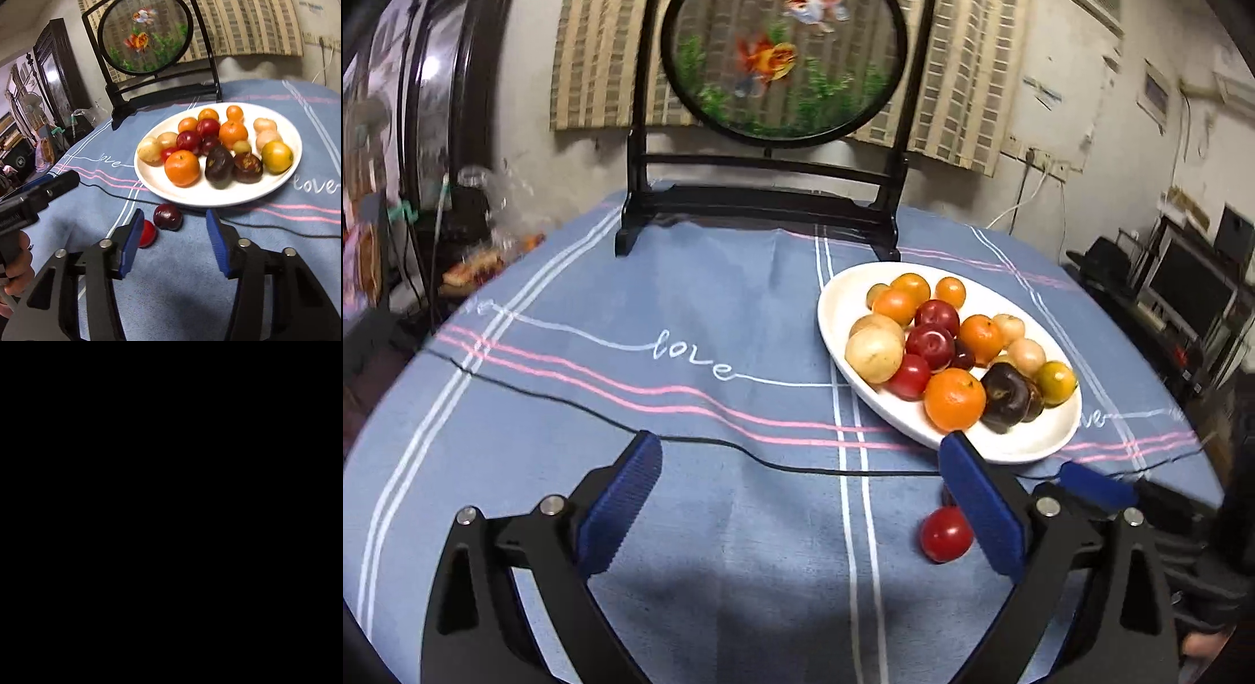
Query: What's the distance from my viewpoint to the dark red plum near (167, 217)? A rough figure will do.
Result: 17 cm.
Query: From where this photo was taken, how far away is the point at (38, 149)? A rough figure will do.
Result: 151 cm.
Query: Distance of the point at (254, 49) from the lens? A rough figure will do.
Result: 63 cm.
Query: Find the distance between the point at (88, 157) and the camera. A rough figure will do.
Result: 39 cm.
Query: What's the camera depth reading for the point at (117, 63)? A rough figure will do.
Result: 41 cm.
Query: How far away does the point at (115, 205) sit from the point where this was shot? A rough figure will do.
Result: 23 cm.
